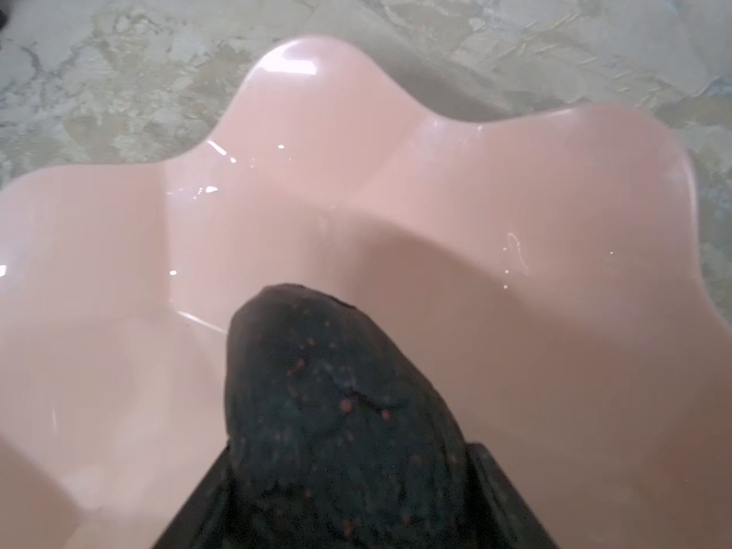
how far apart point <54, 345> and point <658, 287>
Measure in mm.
185 mm.
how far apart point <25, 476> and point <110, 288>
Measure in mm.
59 mm.
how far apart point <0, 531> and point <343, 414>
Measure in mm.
126 mm.
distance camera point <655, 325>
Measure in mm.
113 mm.
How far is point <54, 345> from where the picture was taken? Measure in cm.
12.9 cm.
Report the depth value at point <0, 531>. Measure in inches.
4.7 in.
